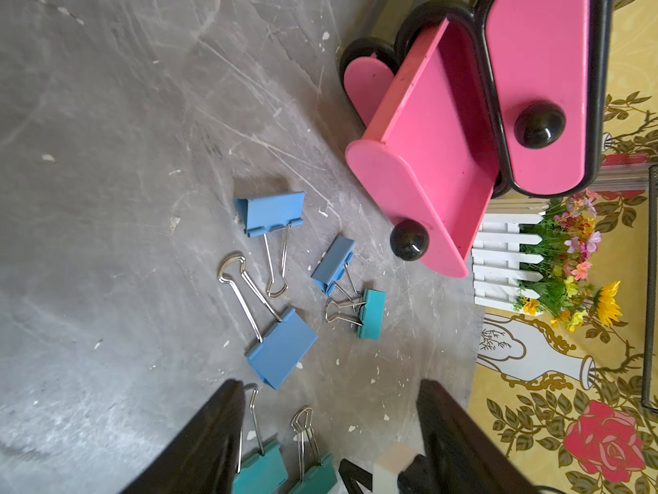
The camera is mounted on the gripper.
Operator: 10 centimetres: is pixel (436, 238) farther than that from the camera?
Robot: yes
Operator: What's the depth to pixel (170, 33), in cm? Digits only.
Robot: 15.8
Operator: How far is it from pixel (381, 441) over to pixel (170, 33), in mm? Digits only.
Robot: 447
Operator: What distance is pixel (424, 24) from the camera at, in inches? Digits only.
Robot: 7.8
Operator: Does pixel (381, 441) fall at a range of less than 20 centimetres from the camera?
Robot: no
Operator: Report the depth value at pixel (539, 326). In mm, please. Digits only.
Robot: 671
